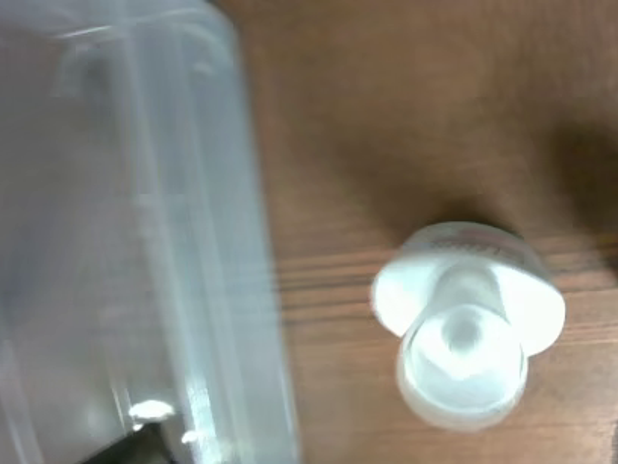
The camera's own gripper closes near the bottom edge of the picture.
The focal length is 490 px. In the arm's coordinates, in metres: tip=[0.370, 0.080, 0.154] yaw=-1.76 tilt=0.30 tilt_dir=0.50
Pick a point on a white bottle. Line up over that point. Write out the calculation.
White bottle: pixel (467, 300)
Spot straight below the gripper: (401, 378)
Error right in the image ≈ 0.016 m
Error up in the image ≈ 0.020 m
Image right, in the arm's axes = (cos(yaw), sin(yaw)) = (cos(-1.76), sin(-1.76)) = (-0.188, -0.982)
Image up, in the arm's axes = (-sin(yaw), cos(yaw)) = (0.982, -0.188)
Move = error right × image right + error up × image up = 0.016 × (-0.188, -0.982) + 0.020 × (0.982, -0.188) = (0.017, -0.019) m
New position = tip + move = (0.370, 0.080) + (0.017, -0.019) = (0.387, 0.061) m
Distance to move = √(0.017² + (-0.019)²) = 0.025 m
Already lined up (within 0.02 m)? 0.025 ≥ 0.02, so no
